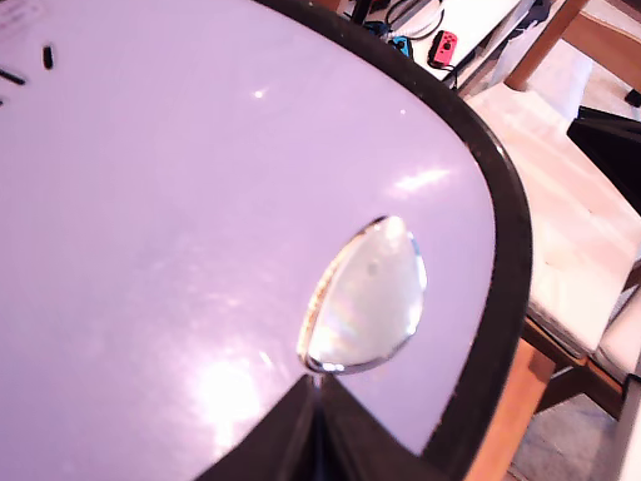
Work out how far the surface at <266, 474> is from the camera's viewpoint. 0.085 meters
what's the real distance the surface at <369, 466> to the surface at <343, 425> 0.016 meters
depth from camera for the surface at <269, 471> 0.086 meters
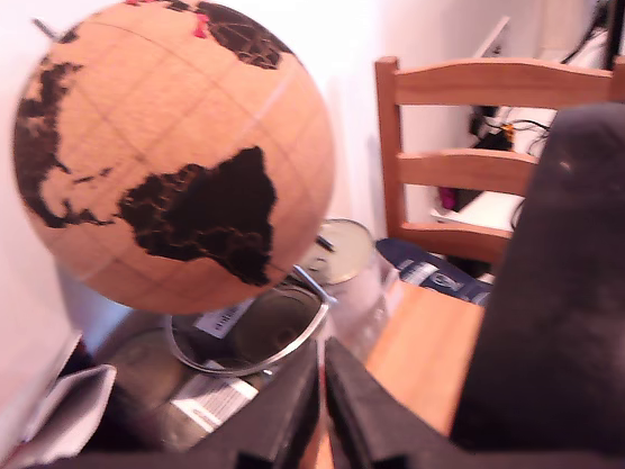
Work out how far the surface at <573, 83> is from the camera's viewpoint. 0.599 meters
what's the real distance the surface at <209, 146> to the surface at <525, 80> 0.470 meters
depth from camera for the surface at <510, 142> 1.321 meters
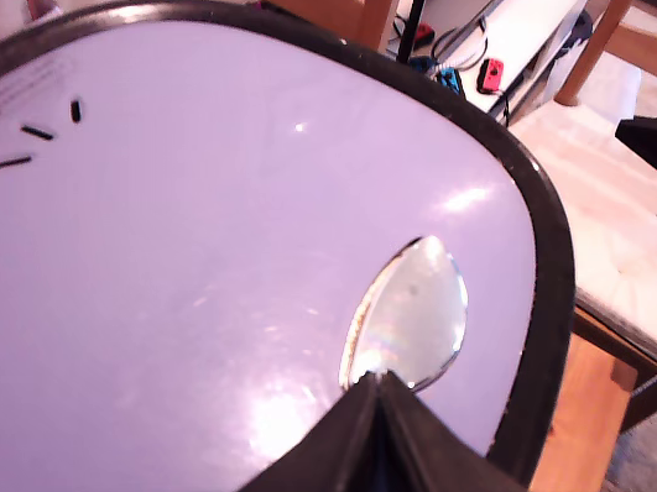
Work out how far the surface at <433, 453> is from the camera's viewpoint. 0.090 meters
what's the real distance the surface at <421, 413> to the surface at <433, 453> 0.016 meters
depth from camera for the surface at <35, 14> 0.409 meters
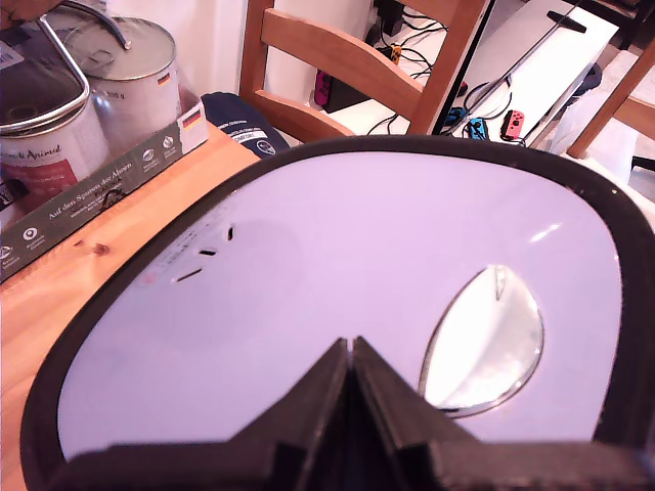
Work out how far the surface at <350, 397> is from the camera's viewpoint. 0.119 meters
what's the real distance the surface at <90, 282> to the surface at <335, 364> 0.342 meters
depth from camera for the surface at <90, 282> 0.388 meters
